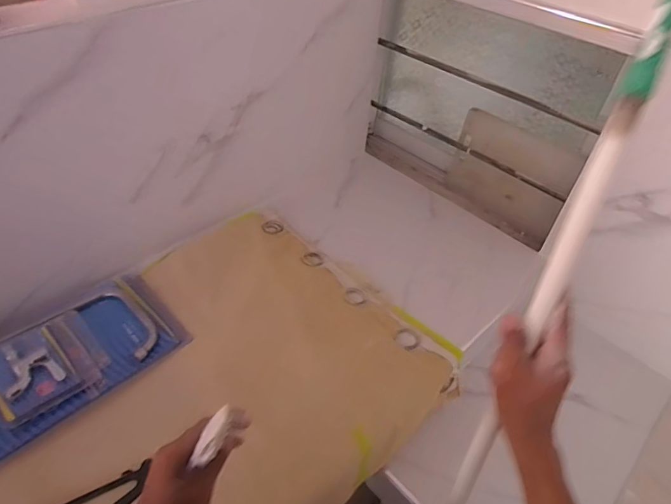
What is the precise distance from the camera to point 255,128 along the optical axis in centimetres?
106.5

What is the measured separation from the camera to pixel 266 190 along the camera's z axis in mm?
1205

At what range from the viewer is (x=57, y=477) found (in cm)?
69.9

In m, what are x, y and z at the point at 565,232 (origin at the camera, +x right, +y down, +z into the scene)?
(0.217, -0.018, 0.431)

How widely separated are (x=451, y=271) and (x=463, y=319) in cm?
15.1

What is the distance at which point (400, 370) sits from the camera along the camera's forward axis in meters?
0.87

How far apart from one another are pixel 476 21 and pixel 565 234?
939 mm

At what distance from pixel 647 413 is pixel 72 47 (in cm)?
125.8

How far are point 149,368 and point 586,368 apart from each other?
94.0 centimetres

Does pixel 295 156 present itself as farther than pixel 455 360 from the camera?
Yes

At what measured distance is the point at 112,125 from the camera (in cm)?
81.5

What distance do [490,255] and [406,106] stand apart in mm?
618

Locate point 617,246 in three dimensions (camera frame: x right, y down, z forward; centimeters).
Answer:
(61.5, -1.2, 99.6)

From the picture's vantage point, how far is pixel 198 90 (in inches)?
34.78

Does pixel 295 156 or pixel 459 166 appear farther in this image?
pixel 459 166

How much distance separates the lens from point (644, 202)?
90.8 centimetres

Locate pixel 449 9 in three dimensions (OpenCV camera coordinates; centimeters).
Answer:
(30.1, -64.3, 121.4)

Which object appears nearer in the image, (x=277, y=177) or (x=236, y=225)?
(x=236, y=225)

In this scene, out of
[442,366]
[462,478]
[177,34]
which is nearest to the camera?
[462,478]

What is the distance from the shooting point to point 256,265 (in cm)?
100.0

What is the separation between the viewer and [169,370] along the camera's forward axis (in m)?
0.82

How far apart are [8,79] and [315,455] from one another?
0.74 metres

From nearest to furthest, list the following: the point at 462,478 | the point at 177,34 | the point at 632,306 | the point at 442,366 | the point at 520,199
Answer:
the point at 462,478 < the point at 177,34 < the point at 442,366 < the point at 632,306 < the point at 520,199
